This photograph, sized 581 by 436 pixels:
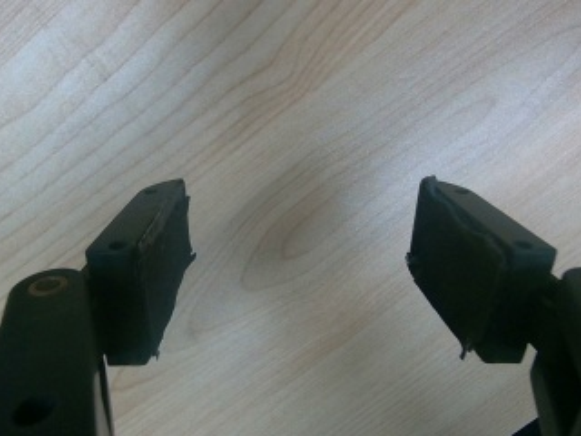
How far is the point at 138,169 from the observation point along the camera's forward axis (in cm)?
15.8

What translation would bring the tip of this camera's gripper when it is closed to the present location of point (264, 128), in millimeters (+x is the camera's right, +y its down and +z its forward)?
(-17, -43, 45)

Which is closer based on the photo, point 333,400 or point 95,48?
point 95,48

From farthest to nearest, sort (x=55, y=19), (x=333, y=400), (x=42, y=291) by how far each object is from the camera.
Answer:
(x=333, y=400)
(x=55, y=19)
(x=42, y=291)

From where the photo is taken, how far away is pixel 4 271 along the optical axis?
162mm

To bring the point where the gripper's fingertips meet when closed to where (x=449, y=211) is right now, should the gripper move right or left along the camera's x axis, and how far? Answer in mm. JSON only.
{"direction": "right", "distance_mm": 31}

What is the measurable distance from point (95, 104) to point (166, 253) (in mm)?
97

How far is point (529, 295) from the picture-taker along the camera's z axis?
0.250ft

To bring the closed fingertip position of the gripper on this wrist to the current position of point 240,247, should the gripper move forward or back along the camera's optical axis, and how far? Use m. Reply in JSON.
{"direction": "forward", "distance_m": 0.051}

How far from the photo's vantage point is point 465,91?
0.521 ft

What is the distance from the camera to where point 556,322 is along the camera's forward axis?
0.230 ft

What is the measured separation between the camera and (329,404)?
17.6 cm

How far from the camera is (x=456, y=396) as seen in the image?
0.582ft

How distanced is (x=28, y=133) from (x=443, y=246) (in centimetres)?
16.0

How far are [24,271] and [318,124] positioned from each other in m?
0.139

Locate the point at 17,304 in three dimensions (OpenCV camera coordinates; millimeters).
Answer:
(-48, 15, 66)

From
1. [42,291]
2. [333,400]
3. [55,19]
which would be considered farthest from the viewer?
[333,400]

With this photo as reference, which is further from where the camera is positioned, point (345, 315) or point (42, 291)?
point (345, 315)

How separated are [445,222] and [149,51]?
0.127 m

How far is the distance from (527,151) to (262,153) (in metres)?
0.108

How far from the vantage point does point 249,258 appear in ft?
0.541

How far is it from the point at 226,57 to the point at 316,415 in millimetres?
158

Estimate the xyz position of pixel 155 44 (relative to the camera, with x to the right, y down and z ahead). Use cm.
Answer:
(-5.3, -6.8, 15.1)

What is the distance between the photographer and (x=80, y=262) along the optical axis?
16.2 centimetres

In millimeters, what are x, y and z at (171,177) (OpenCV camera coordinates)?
(-49, -17, 159)

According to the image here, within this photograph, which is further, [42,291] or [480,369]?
[480,369]

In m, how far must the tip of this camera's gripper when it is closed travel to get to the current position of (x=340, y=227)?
0.054
